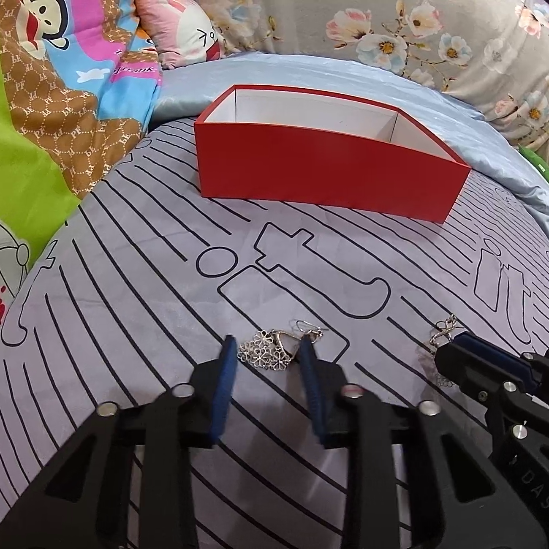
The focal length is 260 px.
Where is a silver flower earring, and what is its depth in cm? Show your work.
Pixel: (269, 349)
Edges: (277, 329), (287, 367)
Size in the image = √((287 - 277)² + (367 - 329)²) = 39 px
True size ≈ 2.0 cm
Depth = focal length · true size / size in the image = 260 · 2.0 / 39 = 13.3 cm
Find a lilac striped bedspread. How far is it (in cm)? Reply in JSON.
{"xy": [140, 295], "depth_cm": 14.1}
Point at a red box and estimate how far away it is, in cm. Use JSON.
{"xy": [325, 168], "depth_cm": 17.9}
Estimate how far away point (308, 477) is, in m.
0.089
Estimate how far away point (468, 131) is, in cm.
44.8
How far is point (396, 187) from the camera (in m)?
0.184
